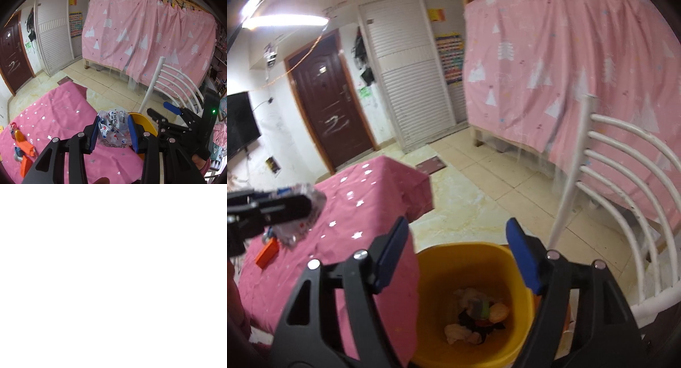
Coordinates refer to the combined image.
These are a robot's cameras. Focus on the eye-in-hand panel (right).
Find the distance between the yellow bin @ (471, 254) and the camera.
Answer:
Its depth is about 30.2cm.
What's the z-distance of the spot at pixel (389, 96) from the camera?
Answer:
It's roughly 167.1cm from the lens.
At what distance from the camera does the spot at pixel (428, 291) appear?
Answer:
Somewhere near 33.3cm.
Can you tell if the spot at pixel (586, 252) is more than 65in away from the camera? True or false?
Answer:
False
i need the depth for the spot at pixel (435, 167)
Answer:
Somewhere near 169.5cm.
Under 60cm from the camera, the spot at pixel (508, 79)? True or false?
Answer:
False
